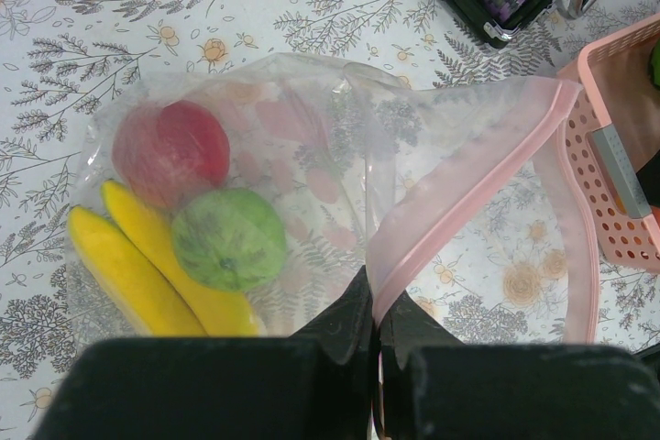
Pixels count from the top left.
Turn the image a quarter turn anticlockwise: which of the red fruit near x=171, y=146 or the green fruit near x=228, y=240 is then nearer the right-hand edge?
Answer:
the green fruit
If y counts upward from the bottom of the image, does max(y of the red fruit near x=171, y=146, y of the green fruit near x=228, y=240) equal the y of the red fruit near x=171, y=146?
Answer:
yes
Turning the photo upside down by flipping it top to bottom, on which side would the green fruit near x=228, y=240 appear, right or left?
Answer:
left
